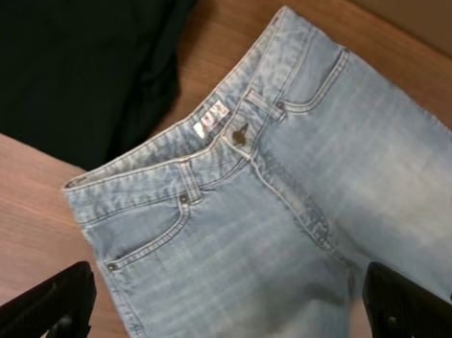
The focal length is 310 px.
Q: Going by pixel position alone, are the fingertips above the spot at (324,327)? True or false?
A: True.
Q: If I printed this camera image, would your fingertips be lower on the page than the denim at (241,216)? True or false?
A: True.
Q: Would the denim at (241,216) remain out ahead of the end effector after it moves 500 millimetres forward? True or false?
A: False.
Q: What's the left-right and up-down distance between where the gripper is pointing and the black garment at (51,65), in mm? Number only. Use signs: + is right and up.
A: [-170, +31]
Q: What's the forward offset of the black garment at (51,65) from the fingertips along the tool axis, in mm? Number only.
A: 233
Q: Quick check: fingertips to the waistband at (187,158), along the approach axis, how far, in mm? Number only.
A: 195
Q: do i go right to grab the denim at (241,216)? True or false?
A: True.
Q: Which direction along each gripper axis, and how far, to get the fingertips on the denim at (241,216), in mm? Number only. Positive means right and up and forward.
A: [+10, -124, +210]
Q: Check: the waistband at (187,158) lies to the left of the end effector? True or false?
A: True.
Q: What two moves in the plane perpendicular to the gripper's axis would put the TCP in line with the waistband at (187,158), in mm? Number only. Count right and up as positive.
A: [-41, -48]
